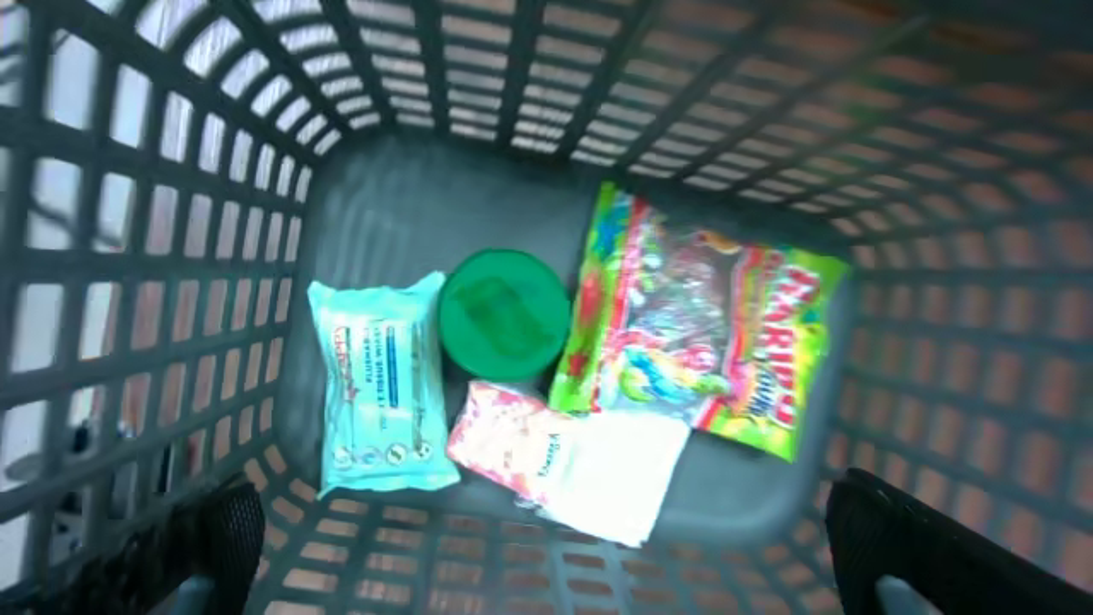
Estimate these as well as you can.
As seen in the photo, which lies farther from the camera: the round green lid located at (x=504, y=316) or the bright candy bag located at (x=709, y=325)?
the bright candy bag

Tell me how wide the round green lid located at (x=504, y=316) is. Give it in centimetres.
around 7 centimetres

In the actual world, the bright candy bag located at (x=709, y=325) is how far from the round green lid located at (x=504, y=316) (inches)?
around 5 inches

